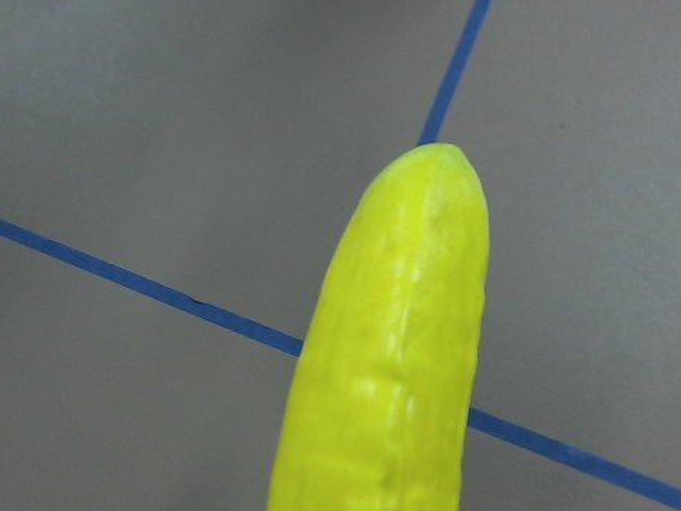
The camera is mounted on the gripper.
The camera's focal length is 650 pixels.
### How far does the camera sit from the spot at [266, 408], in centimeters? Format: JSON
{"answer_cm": 36.1}

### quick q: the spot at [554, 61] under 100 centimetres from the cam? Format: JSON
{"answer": true}

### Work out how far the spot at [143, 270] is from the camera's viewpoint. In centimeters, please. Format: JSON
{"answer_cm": 39.9}

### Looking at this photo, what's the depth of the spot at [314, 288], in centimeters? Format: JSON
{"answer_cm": 38.5}

